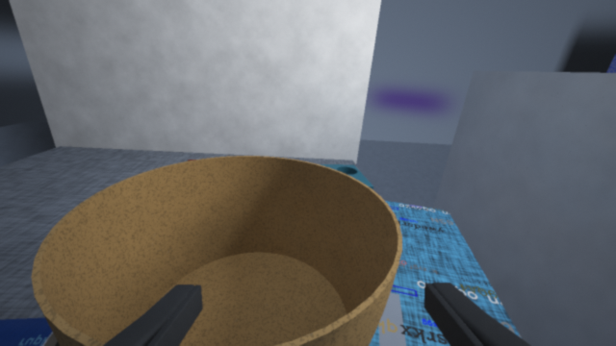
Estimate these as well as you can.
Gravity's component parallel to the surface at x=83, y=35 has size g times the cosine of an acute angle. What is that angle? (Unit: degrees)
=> Around 0°.
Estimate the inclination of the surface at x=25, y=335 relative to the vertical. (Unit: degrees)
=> Around 88°.
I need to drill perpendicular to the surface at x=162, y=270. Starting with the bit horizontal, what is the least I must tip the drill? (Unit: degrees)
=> Around 11°.
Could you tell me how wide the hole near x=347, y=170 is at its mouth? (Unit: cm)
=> Around 4.0 cm.
